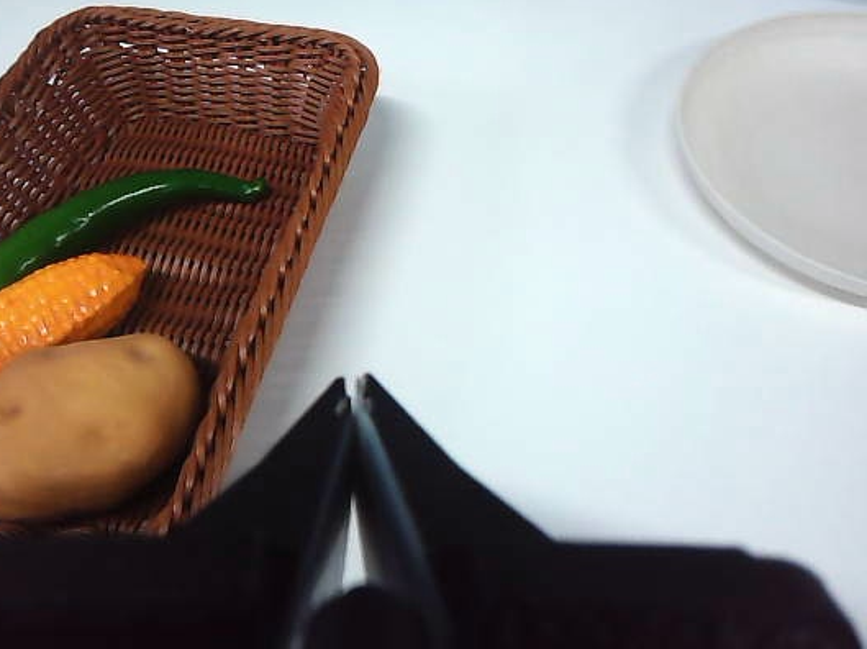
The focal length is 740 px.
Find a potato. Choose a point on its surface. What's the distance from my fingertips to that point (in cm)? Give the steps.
Where the fingertips would meet: pixel (361, 430), depth ≈ 12.3 cm
Potato: pixel (74, 426), depth ≈ 26.2 cm
Forward = object depth − fingertip depth = 26.2 − 12.3 = 13.9 cm
Right of the fingertips ≈ -10.0 cm
Down from the fingertips ≈ 3.2 cm
Distance = √(forward² + right² + down²) = √(13.9² + (-10.0)² + 3.2²) = 17.4 cm
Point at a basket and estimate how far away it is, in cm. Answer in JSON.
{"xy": [118, 90], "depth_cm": 44.1}
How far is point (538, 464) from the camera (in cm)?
31.5
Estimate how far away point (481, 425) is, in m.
0.328
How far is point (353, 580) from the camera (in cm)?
28.3
